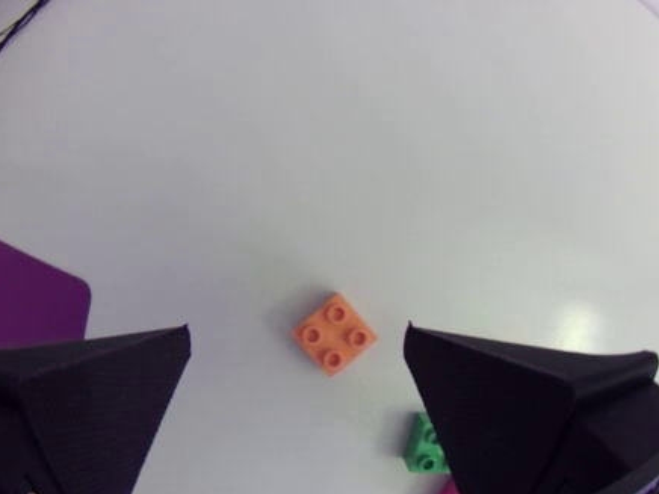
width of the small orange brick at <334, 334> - 3.1 centimetres
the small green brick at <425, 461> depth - 14.7 centimetres
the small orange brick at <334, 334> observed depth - 16.4 centimetres
